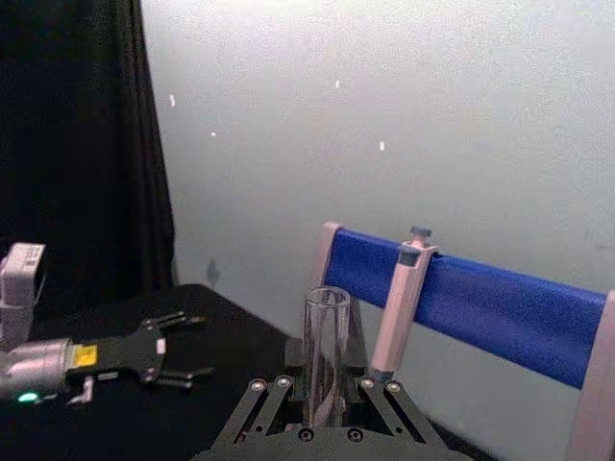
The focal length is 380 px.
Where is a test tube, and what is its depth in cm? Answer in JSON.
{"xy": [323, 372], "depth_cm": 13.9}
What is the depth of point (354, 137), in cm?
52.9
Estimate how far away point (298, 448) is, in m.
0.10
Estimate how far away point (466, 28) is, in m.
0.39
